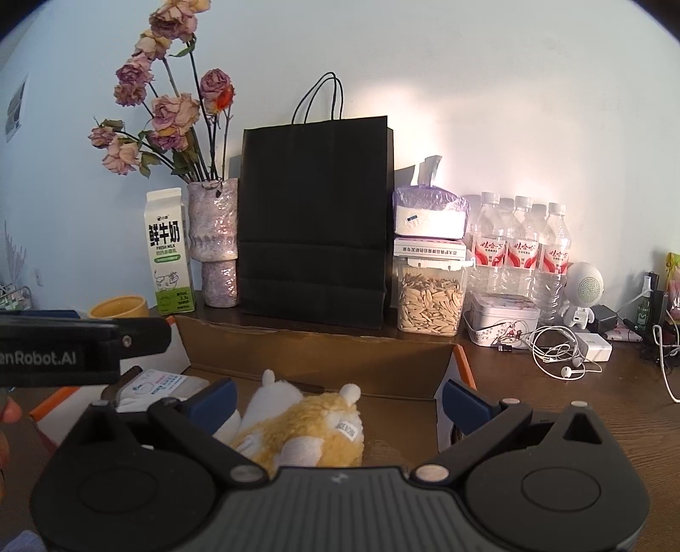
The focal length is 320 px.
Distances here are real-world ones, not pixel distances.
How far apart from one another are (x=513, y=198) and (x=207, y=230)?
0.541 metres

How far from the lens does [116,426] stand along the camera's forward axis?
0.208 ft

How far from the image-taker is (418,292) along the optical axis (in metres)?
0.455

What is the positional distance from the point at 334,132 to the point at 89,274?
974mm

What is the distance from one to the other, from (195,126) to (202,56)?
0.239 m

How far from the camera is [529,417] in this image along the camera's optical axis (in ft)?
0.252

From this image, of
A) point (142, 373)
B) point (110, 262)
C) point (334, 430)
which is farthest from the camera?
point (110, 262)

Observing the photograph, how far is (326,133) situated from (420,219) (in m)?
0.196

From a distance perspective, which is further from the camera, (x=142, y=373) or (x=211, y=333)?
(x=211, y=333)

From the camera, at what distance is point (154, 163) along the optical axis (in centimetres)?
46.1

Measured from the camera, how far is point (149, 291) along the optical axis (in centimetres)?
77.3

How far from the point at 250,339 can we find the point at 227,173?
0.434 metres

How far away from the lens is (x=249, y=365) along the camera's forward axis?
0.346m

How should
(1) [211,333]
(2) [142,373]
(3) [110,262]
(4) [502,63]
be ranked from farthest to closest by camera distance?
(3) [110,262] > (4) [502,63] > (1) [211,333] > (2) [142,373]

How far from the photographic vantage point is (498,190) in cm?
47.6

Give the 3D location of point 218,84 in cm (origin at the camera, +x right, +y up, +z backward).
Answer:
(-18.2, 33.0, -35.8)

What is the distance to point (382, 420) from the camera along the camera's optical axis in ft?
0.950

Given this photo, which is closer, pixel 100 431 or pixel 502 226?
pixel 100 431

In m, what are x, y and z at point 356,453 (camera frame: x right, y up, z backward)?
(0.009, -0.084, -0.167)

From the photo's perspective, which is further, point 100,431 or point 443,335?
point 443,335

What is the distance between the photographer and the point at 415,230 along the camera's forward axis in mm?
411

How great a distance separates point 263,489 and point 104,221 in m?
1.041

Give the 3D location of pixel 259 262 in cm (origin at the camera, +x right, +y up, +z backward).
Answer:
(-13.8, 7.4, -51.8)
